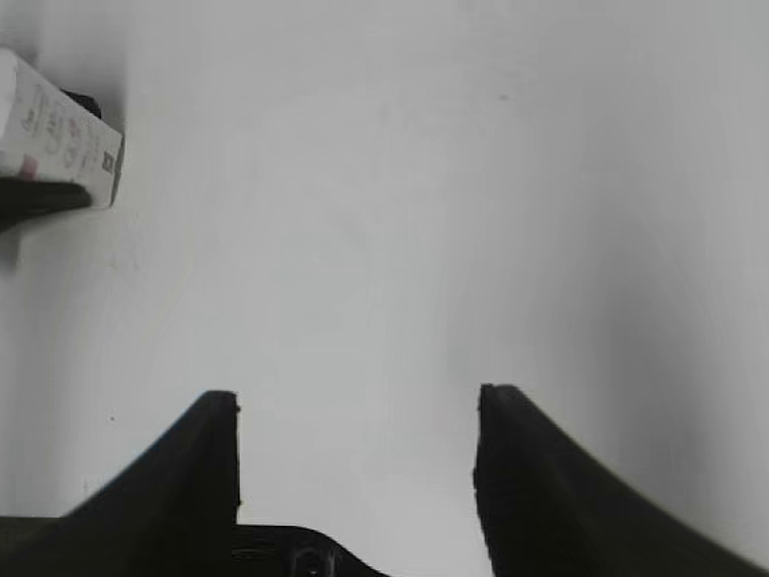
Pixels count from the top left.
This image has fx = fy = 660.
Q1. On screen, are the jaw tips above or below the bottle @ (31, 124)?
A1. below

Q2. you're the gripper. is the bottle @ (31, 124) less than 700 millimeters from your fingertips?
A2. yes

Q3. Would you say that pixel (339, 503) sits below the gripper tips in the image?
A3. yes

